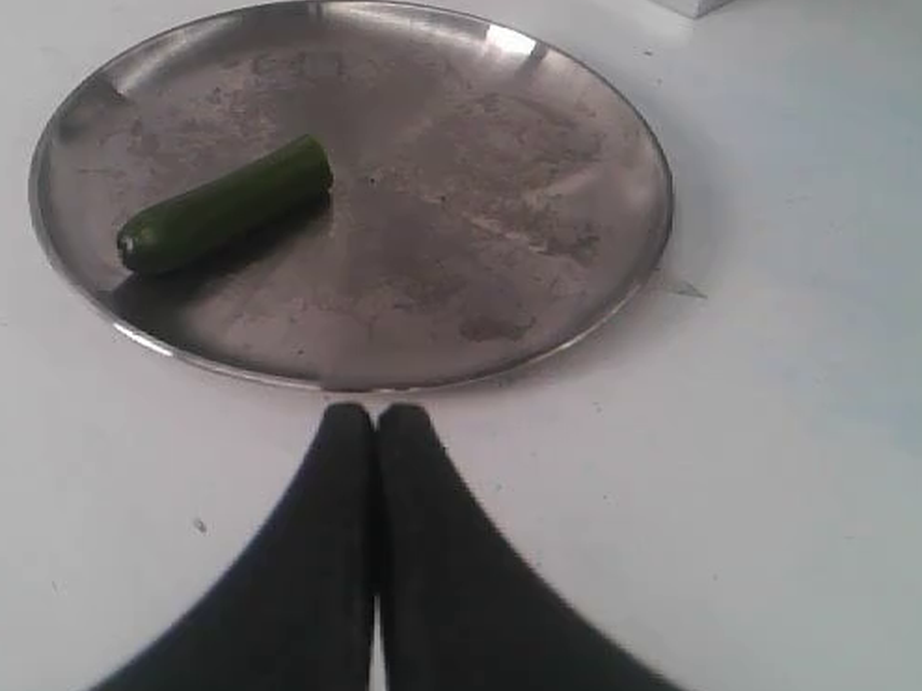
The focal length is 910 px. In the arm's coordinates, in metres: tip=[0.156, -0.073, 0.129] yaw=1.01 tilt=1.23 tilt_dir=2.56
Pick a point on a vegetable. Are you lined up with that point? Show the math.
Vegetable: pixel (228, 202)
Going straight down, the gripper lands: below the picture
Offset right in the picture ≈ -0.045 m
Offset up in the picture ≈ 0.199 m
Picture right, in the arm's axes = (cos(yaw), sin(yaw)) = (cos(1.01), sin(1.01)) = (0.532, 0.847)
Picture up, in the arm's axes = (-sin(yaw), cos(yaw)) = (-0.847, 0.532)
Move = offset right × picture right + offset up × picture up = -0.045 × (0.532, 0.847) + 0.199 × (-0.847, 0.532) = (-0.192, 0.068) m
New position = tip + move = (0.156, -0.073) + (-0.192, 0.068) = (-0.036, -0.005) m
Length of the move = √((-0.192)² + 0.068²) = 0.204 m
Lined up (within 0.02 m)? 0.204 ≥ 0.02, so no
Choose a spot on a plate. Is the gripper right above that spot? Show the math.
Plate: pixel (515, 194)
Going straight down, the gripper lands: below the picture
Offset right in the picture ≈ 0.070 m
Offset up in the picture ≈ 0.232 m
Picture right, in the arm's axes = (cos(yaw), sin(yaw)) = (cos(1.01), sin(1.01)) = (0.532, 0.847)
Picture up, in the arm's axes = (-sin(yaw), cos(yaw)) = (-0.847, 0.532)
Move = offset right × picture right + offset up × picture up = 0.070 × (0.532, 0.847) + 0.232 × (-0.847, 0.532) = (-0.159, 0.183) m
New position = tip + move = (0.156, -0.073) + (-0.159, 0.183) = (-0.003, 0.110) m
Length of the move = √((-0.159)² + 0.183²) = 0.242 m
Lined up (within 0.02 m)? 0.242 ≥ 0.02, so no
